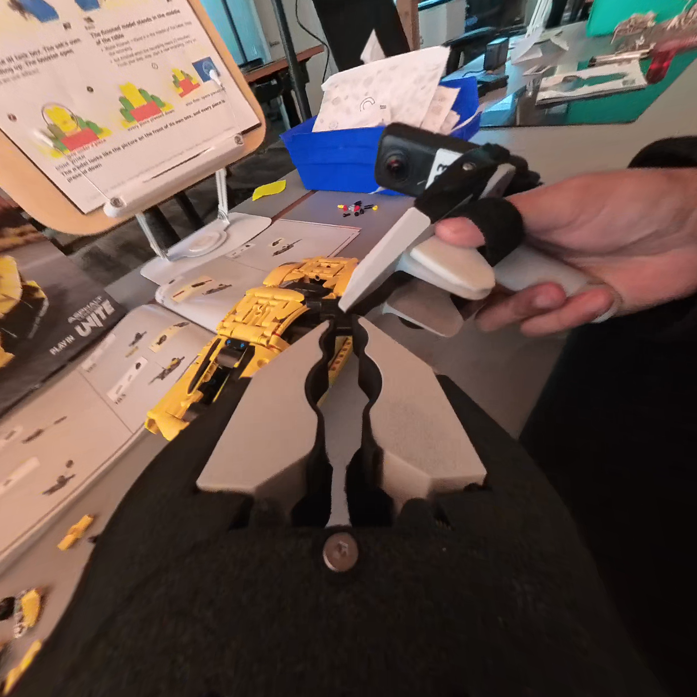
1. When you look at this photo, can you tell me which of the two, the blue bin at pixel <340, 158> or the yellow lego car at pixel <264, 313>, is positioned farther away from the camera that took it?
Comparing how far the blue bin at pixel <340, 158> and the yellow lego car at pixel <264, 313> are from the camera, the farther is the blue bin.
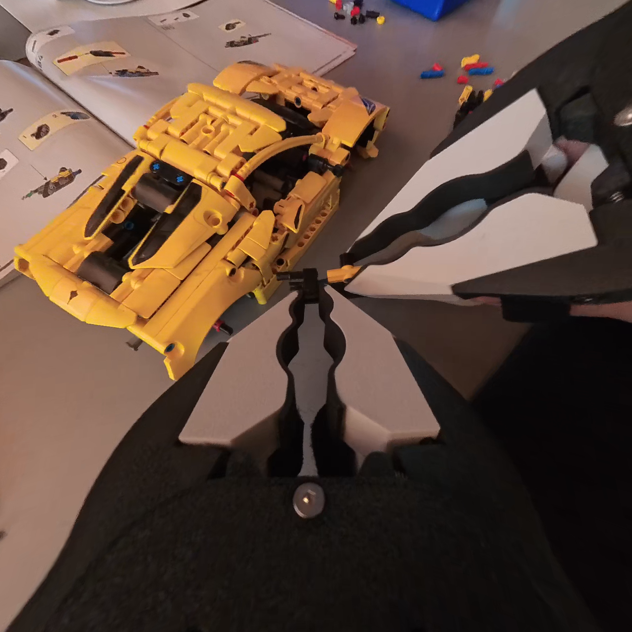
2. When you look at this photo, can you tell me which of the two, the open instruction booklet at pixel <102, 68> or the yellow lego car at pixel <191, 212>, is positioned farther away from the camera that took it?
Comparing how far the open instruction booklet at pixel <102, 68> and the yellow lego car at pixel <191, 212> are from the camera, the farther is the open instruction booklet.
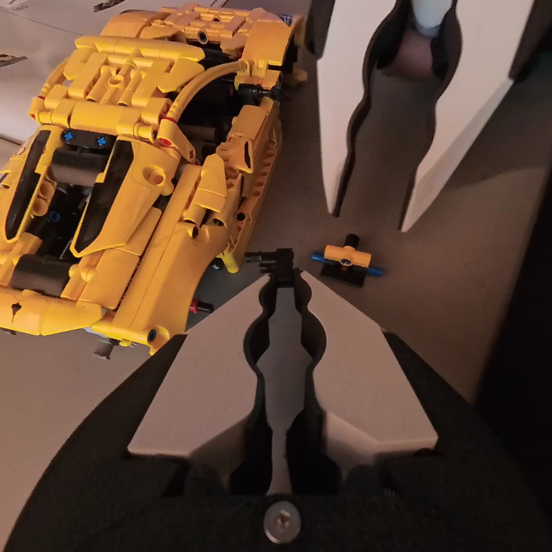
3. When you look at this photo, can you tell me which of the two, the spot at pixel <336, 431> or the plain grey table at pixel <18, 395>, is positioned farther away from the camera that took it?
Comparing how far the spot at pixel <336, 431> and the plain grey table at pixel <18, 395> are from the camera, the farther is the plain grey table at pixel <18, 395>.
